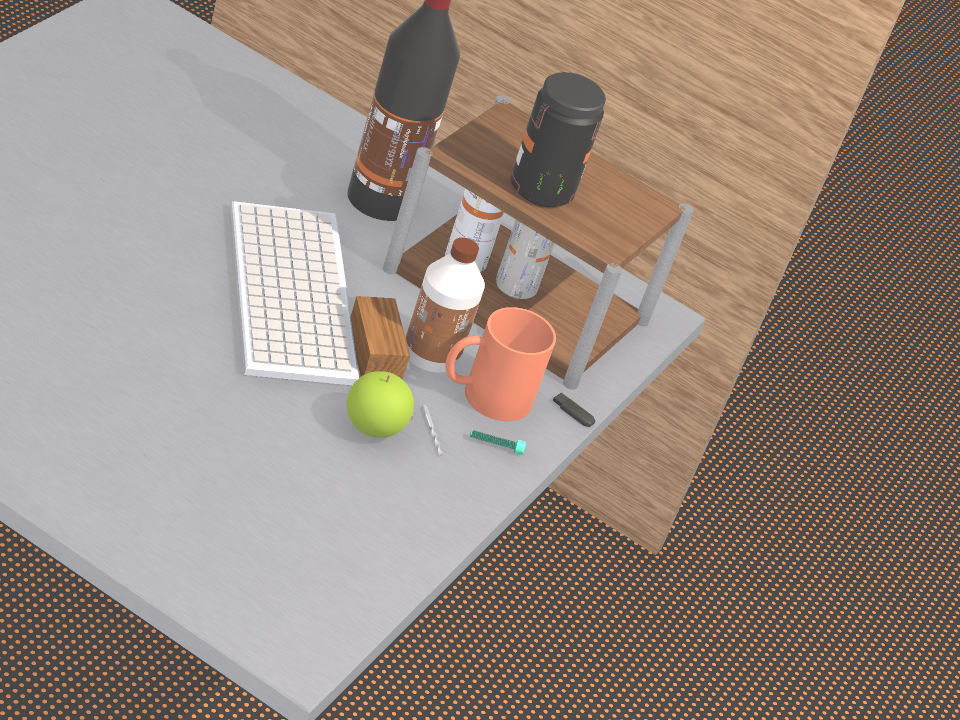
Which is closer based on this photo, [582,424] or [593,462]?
[582,424]

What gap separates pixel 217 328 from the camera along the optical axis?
251.2 centimetres

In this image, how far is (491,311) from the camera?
264.1 centimetres

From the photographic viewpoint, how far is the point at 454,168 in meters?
2.55

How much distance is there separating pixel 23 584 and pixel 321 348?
0.72m

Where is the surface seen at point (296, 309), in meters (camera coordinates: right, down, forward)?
(-0.213, -0.058, 2.551)

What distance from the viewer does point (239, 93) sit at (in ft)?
9.42

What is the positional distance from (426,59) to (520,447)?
1.579 feet

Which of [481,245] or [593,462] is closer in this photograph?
[481,245]

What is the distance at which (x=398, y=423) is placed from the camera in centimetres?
241.1

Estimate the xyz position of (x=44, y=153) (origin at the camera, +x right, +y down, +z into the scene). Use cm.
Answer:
(-52.8, -25.0, 267.2)

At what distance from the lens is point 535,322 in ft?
8.25

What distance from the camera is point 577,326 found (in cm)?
266.1

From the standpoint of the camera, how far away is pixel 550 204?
2.53 metres

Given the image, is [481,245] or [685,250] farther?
[685,250]

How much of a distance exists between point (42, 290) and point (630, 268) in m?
0.95

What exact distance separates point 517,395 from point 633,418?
0.77 meters
